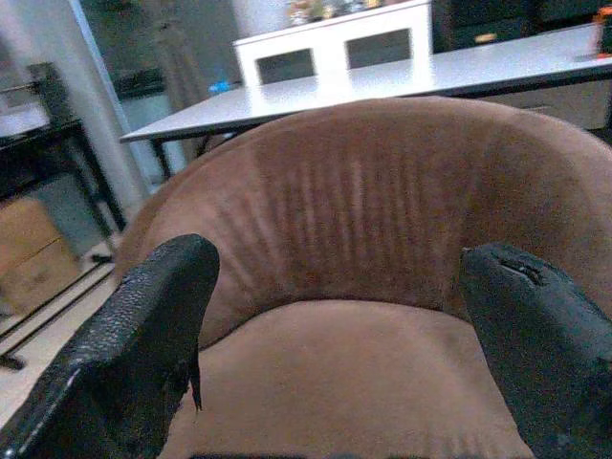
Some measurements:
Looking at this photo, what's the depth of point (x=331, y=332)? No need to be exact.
about 0.70 meters
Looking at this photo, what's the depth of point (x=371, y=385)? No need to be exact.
about 0.57 meters
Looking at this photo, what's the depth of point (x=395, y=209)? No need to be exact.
about 0.69 meters
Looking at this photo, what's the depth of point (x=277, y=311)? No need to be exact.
about 0.81 meters
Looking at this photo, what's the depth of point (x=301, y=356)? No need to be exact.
about 0.66 meters
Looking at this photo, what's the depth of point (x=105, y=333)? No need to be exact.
about 0.06 meters
